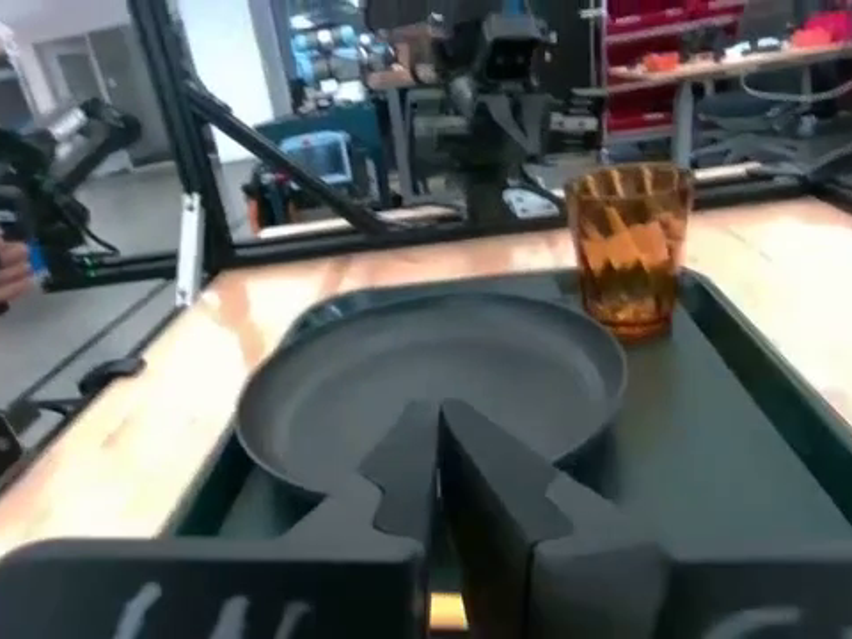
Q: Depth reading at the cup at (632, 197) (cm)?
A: 38.4 cm
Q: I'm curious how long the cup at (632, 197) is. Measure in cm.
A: 13.8 cm
